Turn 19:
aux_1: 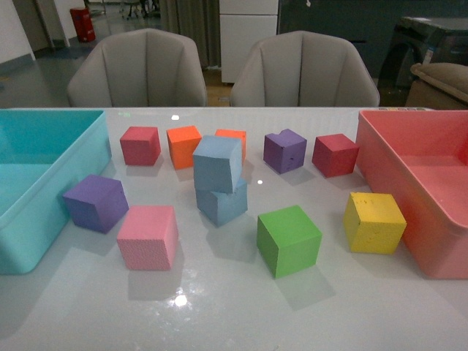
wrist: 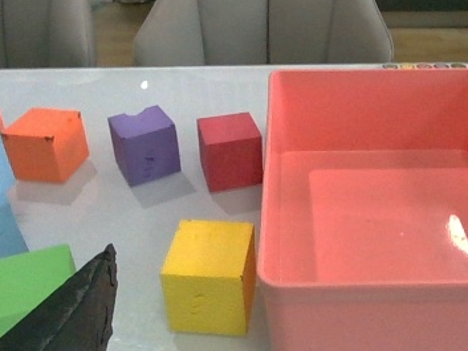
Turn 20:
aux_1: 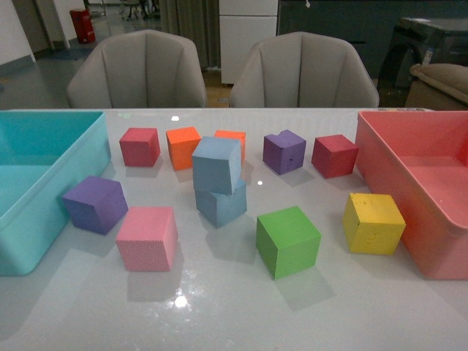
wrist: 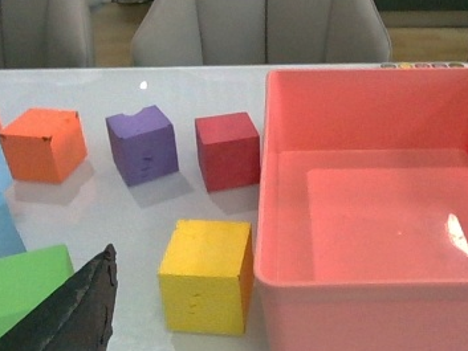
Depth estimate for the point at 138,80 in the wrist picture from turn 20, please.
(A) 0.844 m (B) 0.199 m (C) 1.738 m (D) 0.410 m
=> A
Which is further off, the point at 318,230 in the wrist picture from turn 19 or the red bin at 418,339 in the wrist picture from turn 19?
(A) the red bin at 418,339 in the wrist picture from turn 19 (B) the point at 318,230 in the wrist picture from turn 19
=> B
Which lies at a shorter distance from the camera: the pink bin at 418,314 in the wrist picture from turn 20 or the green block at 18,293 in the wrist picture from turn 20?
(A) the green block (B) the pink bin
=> B
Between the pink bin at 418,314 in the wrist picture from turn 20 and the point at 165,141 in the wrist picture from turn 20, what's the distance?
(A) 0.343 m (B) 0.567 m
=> A
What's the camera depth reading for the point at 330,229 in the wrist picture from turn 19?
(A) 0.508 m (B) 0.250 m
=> A
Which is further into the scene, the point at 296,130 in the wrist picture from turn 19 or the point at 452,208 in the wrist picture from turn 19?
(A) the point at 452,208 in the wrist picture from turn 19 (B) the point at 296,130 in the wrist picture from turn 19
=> B
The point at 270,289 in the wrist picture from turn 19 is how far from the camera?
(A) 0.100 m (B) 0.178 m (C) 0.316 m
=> C
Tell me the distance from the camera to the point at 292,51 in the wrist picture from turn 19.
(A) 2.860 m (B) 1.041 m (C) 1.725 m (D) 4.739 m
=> B
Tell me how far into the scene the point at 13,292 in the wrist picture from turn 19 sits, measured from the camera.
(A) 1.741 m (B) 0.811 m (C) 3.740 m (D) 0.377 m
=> D
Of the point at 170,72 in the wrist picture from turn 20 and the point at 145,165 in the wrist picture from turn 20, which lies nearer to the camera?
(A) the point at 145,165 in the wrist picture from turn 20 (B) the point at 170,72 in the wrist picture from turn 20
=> A
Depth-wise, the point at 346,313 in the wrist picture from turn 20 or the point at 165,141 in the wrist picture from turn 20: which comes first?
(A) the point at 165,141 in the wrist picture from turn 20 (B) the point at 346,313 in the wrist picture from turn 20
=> B
